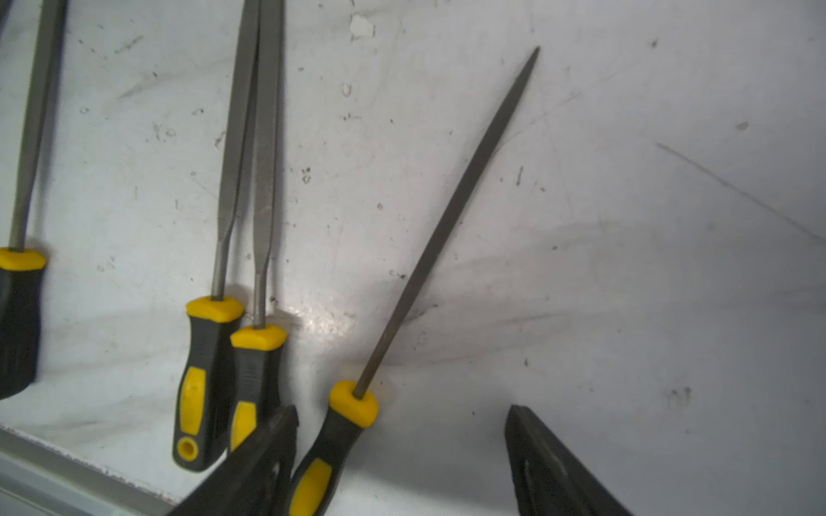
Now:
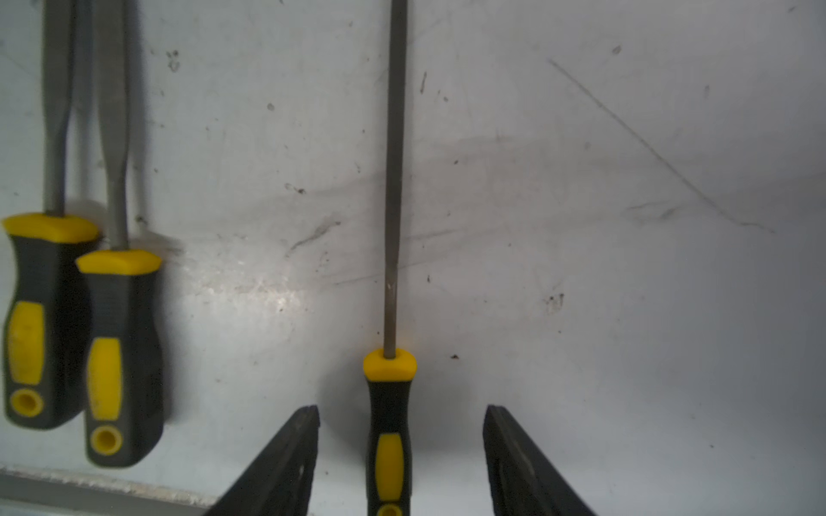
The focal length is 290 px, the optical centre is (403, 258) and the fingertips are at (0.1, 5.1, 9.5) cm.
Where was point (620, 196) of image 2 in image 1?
[759, 280]
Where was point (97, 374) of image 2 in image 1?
[238, 429]
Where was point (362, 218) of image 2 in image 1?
[458, 301]
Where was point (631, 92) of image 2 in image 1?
[766, 167]
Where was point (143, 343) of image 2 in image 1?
[271, 406]
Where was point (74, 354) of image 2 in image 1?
[222, 410]
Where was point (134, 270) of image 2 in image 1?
[270, 346]
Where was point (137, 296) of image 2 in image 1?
[270, 366]
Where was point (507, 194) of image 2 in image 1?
[613, 278]
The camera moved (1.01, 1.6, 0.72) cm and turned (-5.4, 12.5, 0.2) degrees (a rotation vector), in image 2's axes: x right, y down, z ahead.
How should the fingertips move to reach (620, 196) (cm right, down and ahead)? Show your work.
Match in image 1: (759, 280)
Lens distortion: small, but non-square pixels can throw off triangulation
Estimated depth ~ 9.6 cm
Right of the camera ~ 7.2 cm
Down from the camera ~ -1.9 cm
Offset = (right, down, depth) - fingertips = (7.2, -1.9, 9.6) - (0.1, 5.1, 9.5) = (7.1, -7.0, 0.1) cm
Would closing now pinch that exact spot? no
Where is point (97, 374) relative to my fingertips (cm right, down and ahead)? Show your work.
Match in image 1: (238, 429)
Lens distortion: small
Without the rotation = (238, 429) rotated by (5.4, -12.5, -0.2) degrees = (154, 419)
Disparity in x = 154 - 97 = 57 px
Pixels from centre = 154 - 403 = -249 px
Depth = (focal length * move right - pixels from centre * move ahead) / disparity = (290 * 1.01 - (-249) * 0.72) / 57 = (292.9 - (-179.28)) / 57 = 472.18 / 57 = 8.3 cm
Right of the camera ~ -8.8 cm
Down from the camera ~ 3.1 cm
Offset = (right, down, depth) - fingertips = (-8.8, 3.1, 8.3) - (0.1, 5.1, 9.5) = (-8.9, -2.0, -1.2) cm
Would closing now pinch that exact spot? no
